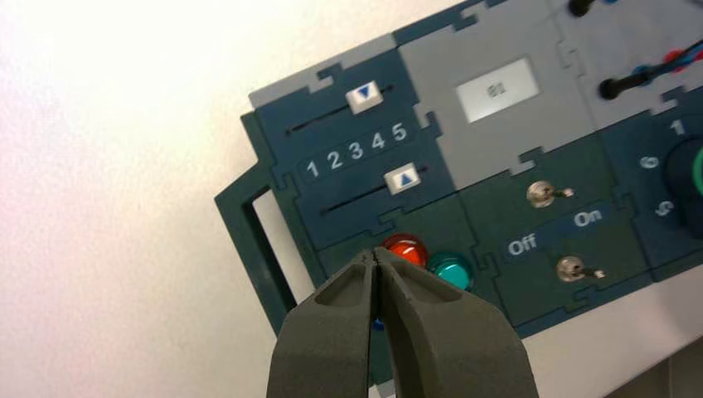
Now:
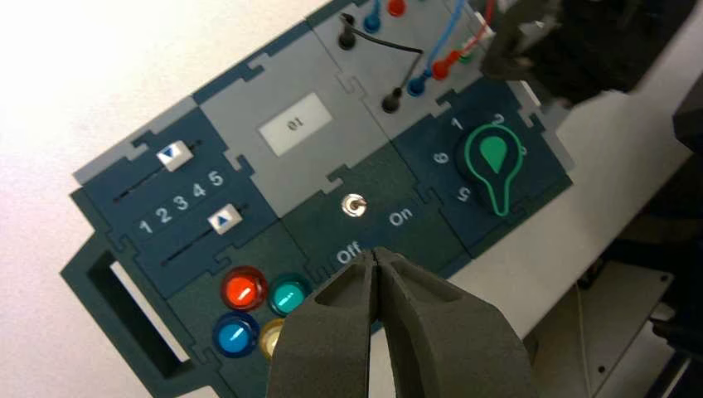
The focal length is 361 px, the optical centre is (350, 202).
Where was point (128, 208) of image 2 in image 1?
[298, 144]
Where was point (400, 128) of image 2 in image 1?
[612, 118]
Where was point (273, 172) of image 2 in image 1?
[462, 138]
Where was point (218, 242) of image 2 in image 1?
[386, 202]
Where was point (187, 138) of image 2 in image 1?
[379, 80]
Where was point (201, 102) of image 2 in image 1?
[401, 44]
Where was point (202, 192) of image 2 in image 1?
[381, 144]
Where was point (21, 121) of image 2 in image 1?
[173, 31]
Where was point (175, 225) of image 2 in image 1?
[344, 174]
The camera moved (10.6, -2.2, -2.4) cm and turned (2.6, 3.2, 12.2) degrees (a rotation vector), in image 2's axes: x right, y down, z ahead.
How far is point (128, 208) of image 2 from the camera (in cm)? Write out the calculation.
Match in image 1: (298, 144)
Lens distortion: small
With the camera's turn undone = (298, 144) rotated by (-2.6, -3.2, -12.2) degrees = (268, 175)
Parallax in x = 268 - 128 = 140 px
Pixels from centre = 268 - 350 = -82 px
Depth = (focal length · move right - pixels from centre · move ahead) / parallax = (361 · 10.6 - (-82) · (-2.4)) / 140 = (3826.6 - 196.8) / 140 = 3629.8 / 140 = 25.9 cm
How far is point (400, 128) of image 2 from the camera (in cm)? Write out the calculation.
Match in image 1: (612, 118)
Lens distortion: small
With the camera's turn undone = (612, 118) rotated by (-2.6, -3.2, -12.2) degrees = (559, 89)
Parallax in x = 559 - 400 = 159 px
Pixels from centre = 559 - 350 = 209 px
Depth = (focal length · move right - pixels from centre · move ahead) / parallax = (361 · 10.6 - 209 · (-2.4)) / 159 = (3826.6 - (-501.6)) / 159 = 4328.2 / 159 = 27.2 cm
